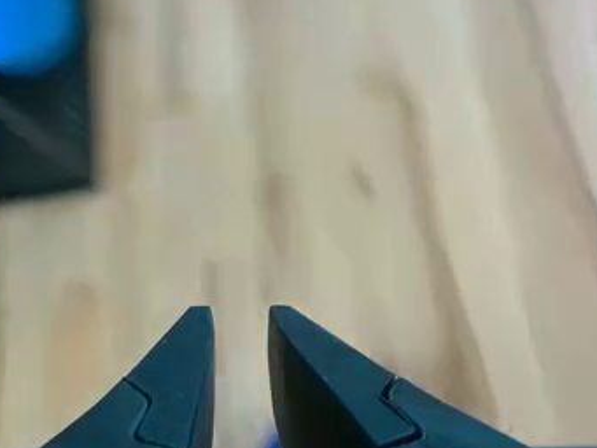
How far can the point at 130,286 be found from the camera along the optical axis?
0.44 m

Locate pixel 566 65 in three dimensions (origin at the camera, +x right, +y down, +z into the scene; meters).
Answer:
(0.191, -0.115, 0.455)

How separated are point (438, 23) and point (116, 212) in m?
0.30

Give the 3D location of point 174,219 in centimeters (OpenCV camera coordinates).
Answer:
(-10.1, -0.4, 45.0)

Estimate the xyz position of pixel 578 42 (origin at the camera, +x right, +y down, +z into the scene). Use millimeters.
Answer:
(201, -132, 459)

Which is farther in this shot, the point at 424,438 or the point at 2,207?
the point at 2,207

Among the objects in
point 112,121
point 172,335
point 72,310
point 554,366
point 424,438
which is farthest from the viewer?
point 112,121

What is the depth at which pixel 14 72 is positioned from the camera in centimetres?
47.1

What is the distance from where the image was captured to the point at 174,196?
456 mm

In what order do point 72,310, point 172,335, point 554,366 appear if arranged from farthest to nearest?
1. point 72,310
2. point 554,366
3. point 172,335

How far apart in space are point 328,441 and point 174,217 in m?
0.39

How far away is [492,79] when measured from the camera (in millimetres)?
457

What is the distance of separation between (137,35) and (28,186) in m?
0.17

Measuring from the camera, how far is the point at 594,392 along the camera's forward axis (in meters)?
0.39

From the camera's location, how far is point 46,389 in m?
0.42

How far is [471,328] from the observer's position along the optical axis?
0.41 metres

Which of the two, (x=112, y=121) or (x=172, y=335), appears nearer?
(x=172, y=335)

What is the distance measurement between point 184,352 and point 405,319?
1.143 ft

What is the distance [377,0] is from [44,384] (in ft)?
1.35

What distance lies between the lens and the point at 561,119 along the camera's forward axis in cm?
44.5

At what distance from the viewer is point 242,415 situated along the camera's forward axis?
40.5 centimetres

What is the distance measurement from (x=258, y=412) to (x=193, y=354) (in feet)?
1.13
